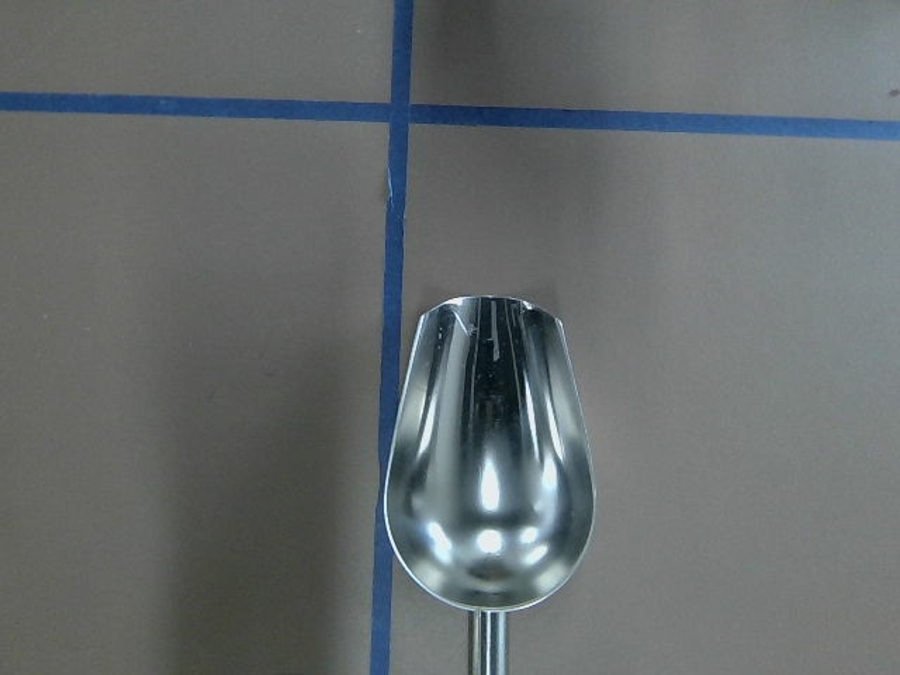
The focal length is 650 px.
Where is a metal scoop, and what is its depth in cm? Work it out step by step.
Pixel: (488, 471)
Opposite edges: (468, 612), (526, 301)
Span in the image = √((526 - 468)² + (612 - 301)²) = 316 px
Physical span ≈ 15.7 cm
Distance = focal length · physical span / span in the image = 650 · 15.7 / 316 = 32.3 cm
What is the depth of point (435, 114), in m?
0.342
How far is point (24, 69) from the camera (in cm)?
34.0
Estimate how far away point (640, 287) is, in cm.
34.3
